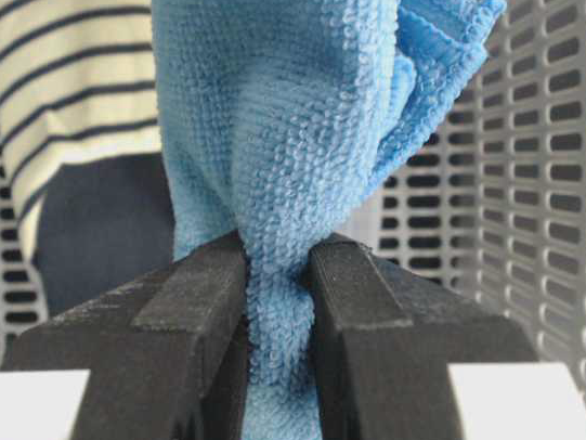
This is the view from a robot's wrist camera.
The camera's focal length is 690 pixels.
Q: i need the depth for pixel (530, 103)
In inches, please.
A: about 14.8 inches
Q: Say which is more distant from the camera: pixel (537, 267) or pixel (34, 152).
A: pixel (537, 267)
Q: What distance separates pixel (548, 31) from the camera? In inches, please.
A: about 13.9 inches
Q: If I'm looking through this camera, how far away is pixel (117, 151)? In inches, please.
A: about 12.4 inches
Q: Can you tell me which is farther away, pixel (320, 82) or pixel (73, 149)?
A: pixel (73, 149)
